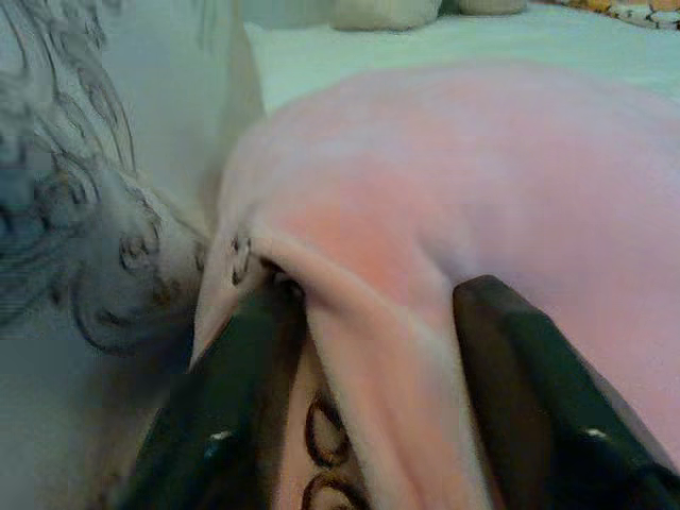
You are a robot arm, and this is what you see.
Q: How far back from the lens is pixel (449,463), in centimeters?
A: 7 centimeters
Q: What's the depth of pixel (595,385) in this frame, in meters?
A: 0.06 meters
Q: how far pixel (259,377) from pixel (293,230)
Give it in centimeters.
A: 3 centimeters
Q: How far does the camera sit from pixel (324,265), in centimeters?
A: 8 centimeters
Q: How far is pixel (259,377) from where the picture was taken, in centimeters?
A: 6 centimeters
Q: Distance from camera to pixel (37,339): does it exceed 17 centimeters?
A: No
